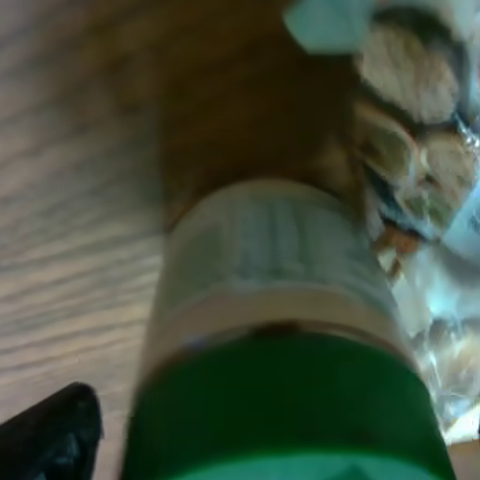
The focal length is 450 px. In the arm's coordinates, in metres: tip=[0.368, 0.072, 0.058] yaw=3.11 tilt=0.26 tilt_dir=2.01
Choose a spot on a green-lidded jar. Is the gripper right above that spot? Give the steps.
Green-lidded jar: at (284, 405)
Going straight down, the gripper lands at: (271, 235)
Offset right in the picture: about -0.003 m
Offset up in the picture: about 0.026 m, ignoring height (the point only appears below the landing spot because of the viewpoint)
Picture right, in the arm's axes = (cos(yaw), sin(yaw)) = (cos(3.11), sin(3.11)) = (-1.000, 0.032)
Picture up, in the arm's axes = (-sin(yaw), cos(yaw)) = (-0.032, -1.000)
Move = offset right * picture right + offset up * picture up = -0.003 * (-1.000, 0.032) + 0.026 * (-0.032, -1.000) = (0.002, -0.026) m
Target = tip + move = (0.368, 0.072) + (0.002, -0.026) = (0.370, 0.046) m
Length of the move = sqrt(0.002^2 + (-0.026)^2) = 0.026 m
Lined up (within 0.02 m)? 0.026 >= 0.02, so no
